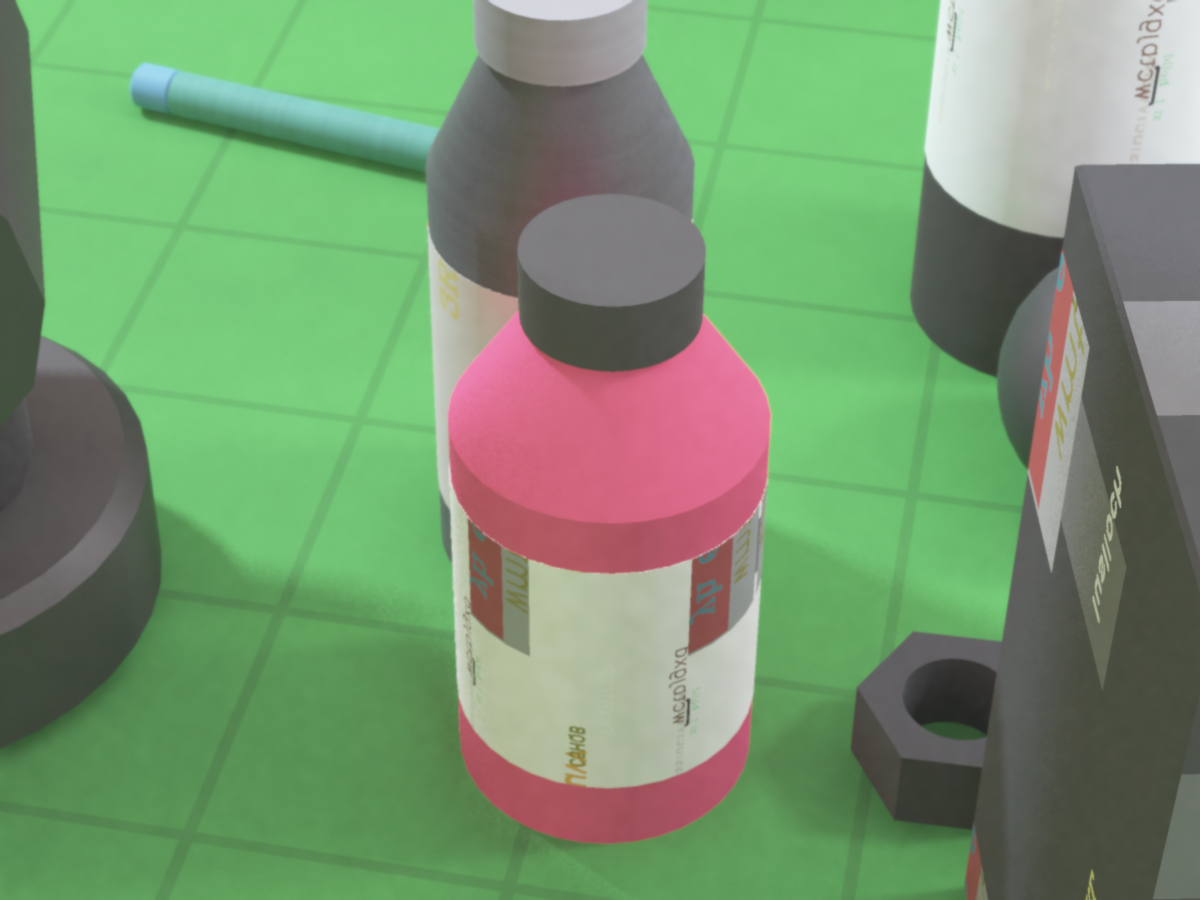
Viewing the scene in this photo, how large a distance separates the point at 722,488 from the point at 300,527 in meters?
0.135

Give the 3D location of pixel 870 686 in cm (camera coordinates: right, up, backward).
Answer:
(4.9, -4.3, -47.5)

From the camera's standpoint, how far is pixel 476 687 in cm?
46.0

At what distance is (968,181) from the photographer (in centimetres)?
54.5

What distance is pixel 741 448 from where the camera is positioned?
0.427 meters

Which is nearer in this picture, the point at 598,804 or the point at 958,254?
the point at 598,804

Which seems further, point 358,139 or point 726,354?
point 358,139

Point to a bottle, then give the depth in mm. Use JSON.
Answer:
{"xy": [607, 533], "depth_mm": 419}

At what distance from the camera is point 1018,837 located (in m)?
0.410

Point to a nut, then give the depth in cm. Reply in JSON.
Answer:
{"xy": [914, 700], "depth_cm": 48.5}

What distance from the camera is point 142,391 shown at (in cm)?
56.3

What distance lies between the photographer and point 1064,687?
373 millimetres

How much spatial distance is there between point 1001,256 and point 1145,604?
234mm

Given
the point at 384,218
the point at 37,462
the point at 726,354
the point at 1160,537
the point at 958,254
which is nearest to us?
the point at 1160,537

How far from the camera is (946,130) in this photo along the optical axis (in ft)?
1.792

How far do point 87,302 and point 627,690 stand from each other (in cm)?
20.1

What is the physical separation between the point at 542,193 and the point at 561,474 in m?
0.060

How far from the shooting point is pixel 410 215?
24.14 inches

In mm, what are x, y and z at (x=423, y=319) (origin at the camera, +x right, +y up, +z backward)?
(-39, 29, -583)
